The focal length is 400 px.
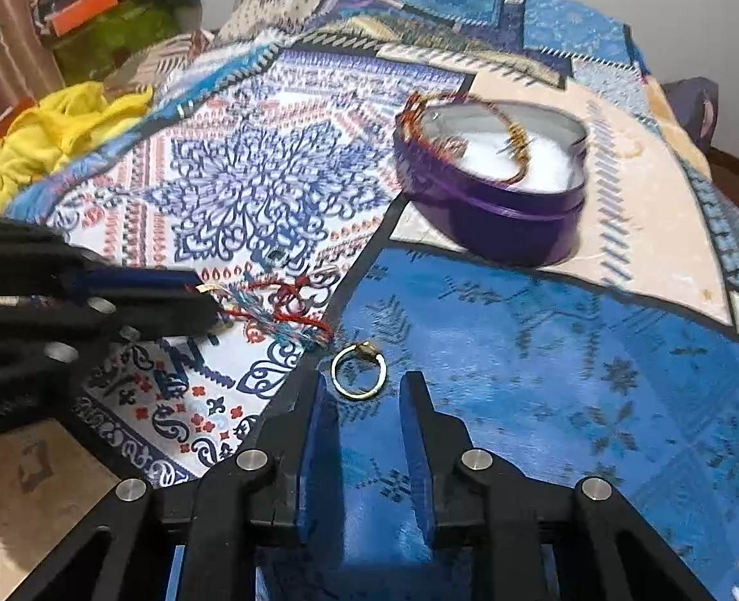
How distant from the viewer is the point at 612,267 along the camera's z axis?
14.6cm

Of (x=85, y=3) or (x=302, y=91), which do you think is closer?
(x=302, y=91)

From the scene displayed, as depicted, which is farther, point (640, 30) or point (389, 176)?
point (640, 30)

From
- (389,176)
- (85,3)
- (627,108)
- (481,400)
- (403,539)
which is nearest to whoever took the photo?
(403,539)

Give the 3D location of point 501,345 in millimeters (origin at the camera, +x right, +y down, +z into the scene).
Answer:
(46, 16, 133)

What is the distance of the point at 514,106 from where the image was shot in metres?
0.192

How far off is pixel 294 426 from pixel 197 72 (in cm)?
64.1

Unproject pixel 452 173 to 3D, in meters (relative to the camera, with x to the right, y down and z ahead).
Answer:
(0.033, -0.049, 0.147)

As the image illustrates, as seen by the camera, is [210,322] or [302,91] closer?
[210,322]

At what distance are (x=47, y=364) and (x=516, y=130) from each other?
8.10 inches

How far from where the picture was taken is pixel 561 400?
11.6 centimetres

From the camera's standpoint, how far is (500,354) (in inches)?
5.15

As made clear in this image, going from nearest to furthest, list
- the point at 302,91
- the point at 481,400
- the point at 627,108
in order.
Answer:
the point at 481,400, the point at 302,91, the point at 627,108

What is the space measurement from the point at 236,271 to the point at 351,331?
0.199ft

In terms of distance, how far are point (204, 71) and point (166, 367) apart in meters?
0.577

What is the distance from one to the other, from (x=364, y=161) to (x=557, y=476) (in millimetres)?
183

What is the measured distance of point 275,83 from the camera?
28.4 centimetres

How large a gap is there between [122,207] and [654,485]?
0.252 meters

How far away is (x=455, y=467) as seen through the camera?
7.9 centimetres

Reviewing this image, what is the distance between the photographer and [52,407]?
67 mm

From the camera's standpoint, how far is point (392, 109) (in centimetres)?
25.1

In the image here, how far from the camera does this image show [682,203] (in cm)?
17.3

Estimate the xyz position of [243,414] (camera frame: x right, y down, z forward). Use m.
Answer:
(-0.042, 0.038, 0.125)
